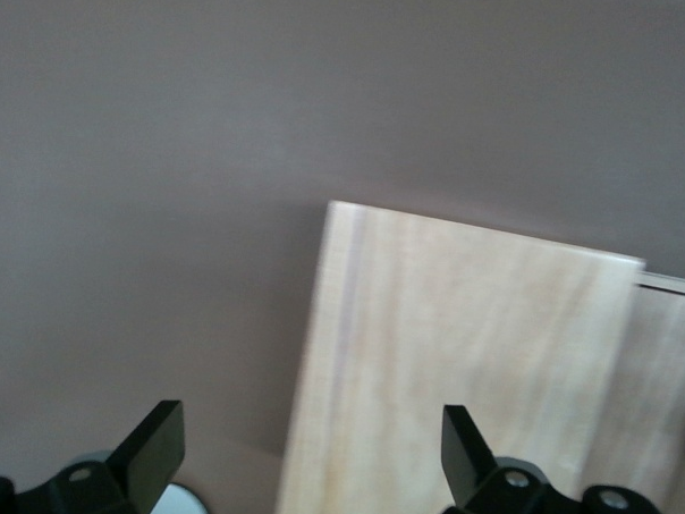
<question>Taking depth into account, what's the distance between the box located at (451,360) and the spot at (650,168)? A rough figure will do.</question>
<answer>~36 cm.</answer>
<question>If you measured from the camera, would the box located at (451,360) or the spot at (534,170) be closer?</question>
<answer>The box located at (451,360).</answer>
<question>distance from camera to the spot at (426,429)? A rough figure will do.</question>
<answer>~40 cm.</answer>
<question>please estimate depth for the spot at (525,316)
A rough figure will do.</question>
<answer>~37 cm.</answer>
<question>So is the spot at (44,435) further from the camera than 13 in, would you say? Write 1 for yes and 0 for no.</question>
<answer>1</answer>
